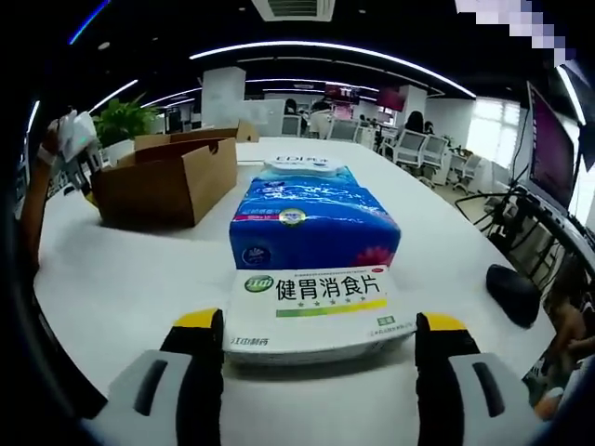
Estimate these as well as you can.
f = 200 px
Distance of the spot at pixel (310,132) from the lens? 104.5 in
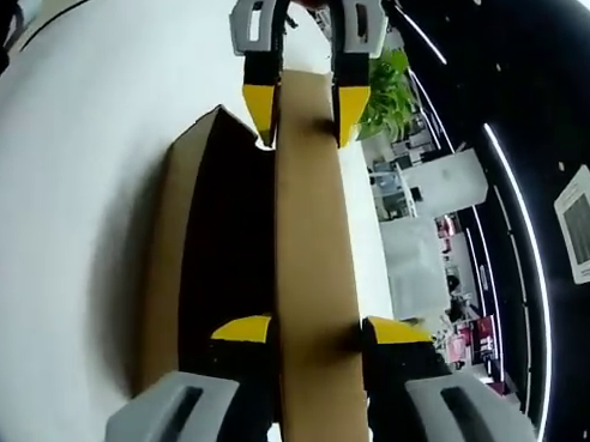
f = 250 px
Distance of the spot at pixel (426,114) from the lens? 189.5 in
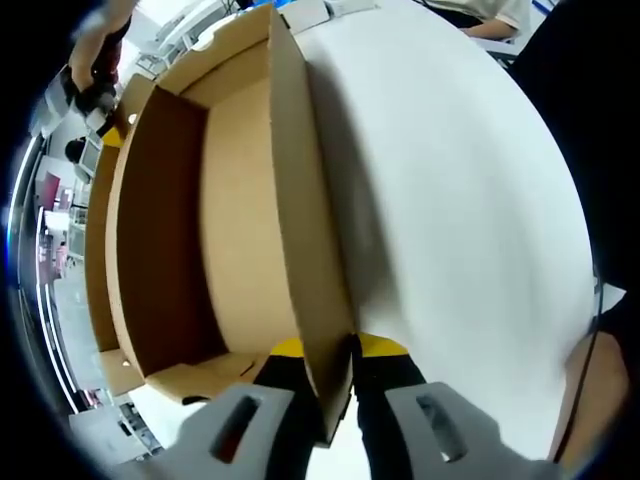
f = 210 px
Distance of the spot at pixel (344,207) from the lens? 5.8 in
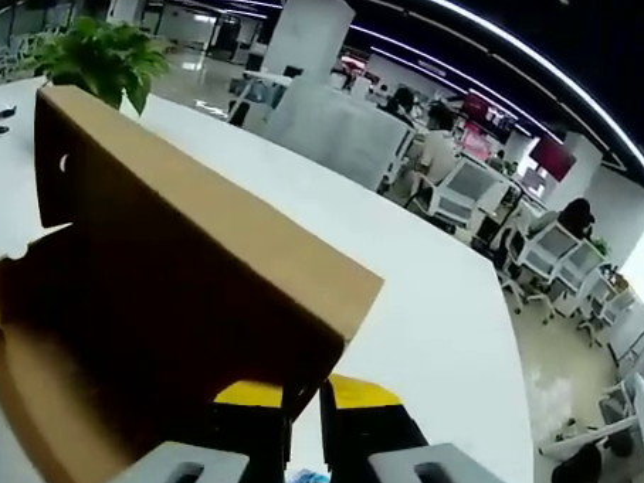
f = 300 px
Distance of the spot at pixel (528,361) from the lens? 76.9 in
